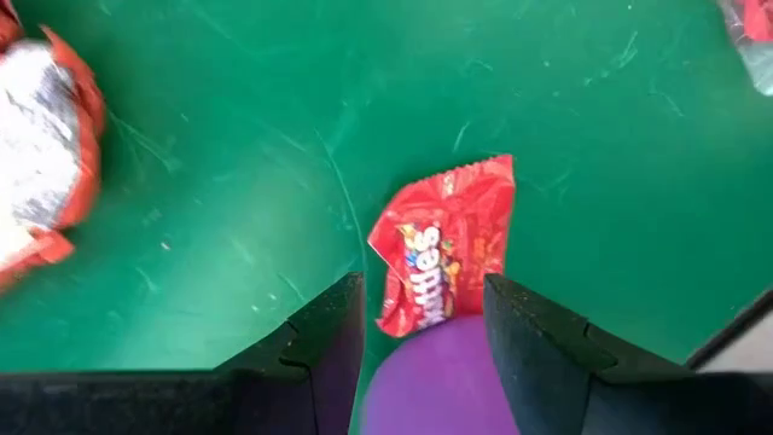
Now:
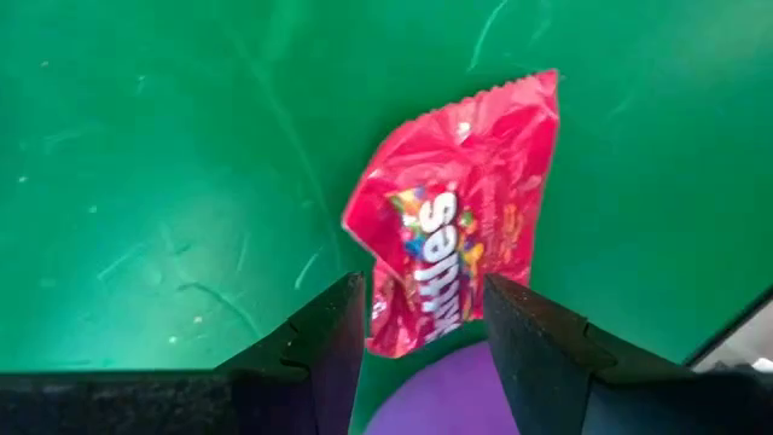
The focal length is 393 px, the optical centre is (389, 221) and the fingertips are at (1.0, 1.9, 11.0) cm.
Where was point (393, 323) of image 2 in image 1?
[397, 310]
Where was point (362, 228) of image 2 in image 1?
[380, 246]
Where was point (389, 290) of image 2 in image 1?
[395, 286]
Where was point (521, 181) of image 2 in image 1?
[488, 223]
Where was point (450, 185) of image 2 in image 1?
[436, 223]
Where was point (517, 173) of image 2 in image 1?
[483, 218]
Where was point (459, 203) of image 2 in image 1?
[441, 235]
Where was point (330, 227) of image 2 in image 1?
[362, 244]
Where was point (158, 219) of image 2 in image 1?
[261, 232]
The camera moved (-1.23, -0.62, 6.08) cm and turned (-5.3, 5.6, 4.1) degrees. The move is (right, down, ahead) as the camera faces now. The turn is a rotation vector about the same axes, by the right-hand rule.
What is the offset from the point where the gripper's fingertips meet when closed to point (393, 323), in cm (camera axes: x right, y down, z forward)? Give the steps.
Match in image 1: (397, 310)
Lens distortion: small
With the camera's turn undone = (397, 310) rotated by (5.3, -5.6, -4.1) degrees = (364, 273)
Parallax in y = 273 - 323 = -50 px
Pixels from centre = 273 - 221 = 52 px
Depth = (focal length × move down - pixels from centre × move ahead) / parallax = (393 × (-0.62) - 52 × 6.08) / (-50) = (-243.66 - 316.16) / (-50) = -559.82 / (-50) = 11.2 cm
Right of the camera = (x - centre x) × depth / focal length = (393 - 389) × 11.2 / 393 = 0.1 cm
Down from the camera = (y - centre y) × depth / focal length = (323 - 221) × 11.2 / 393 = 2.9 cm
From the fingertips = (right, down, depth) - fingertips = (0.1, 2.9, 11.2) - (1.0, 1.9, 11.0) = (-0.9, 1.0, 0.2) cm
Between the fingers? maybe
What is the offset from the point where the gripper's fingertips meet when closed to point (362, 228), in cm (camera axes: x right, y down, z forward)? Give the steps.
Match in image 1: (380, 246)
Lens distortion: small
With the camera's turn undone = (380, 246) rotated by (5.3, -5.6, -4.1) degrees = (342, 212)
Parallax in x = 342 - 362 = -20 px
Pixels from centre = 342 - 389 = -47 px
Depth = (focal length × move right - pixels from centre × move ahead) / parallax = (393 × (-1.23) - (-47) × 6.08) / (-20) = (-483.39 - (-285.76)) / (-20) = -197.63 / (-20) = 9.9 cm
Right of the camera = (x - centre x) × depth / focal length = (362 - 389) × 9.9 / 393 = -0.7 cm
Down from the camera = (y - centre y) × depth / focal length = (228 - 221) × 9.9 / 393 = 0.2 cm
From the fingertips = (right, down, depth) - fingertips = (-0.7, 0.2, 9.9) - (1.0, 1.9, 11.0) = (-1.7, -1.7, -1.1) cm
Between the fingers? no
